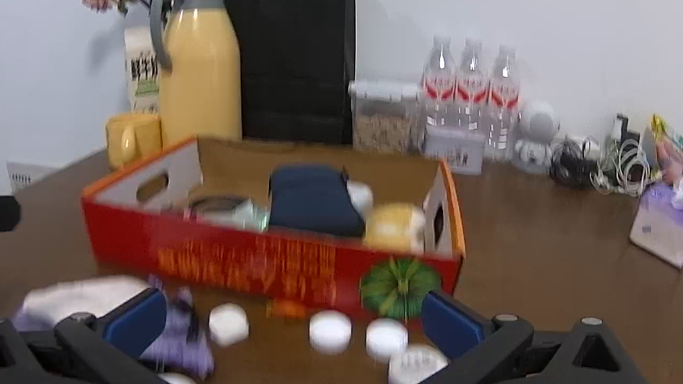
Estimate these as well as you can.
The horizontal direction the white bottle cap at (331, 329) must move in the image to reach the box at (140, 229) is left.
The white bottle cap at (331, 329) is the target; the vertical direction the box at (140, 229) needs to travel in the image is down.
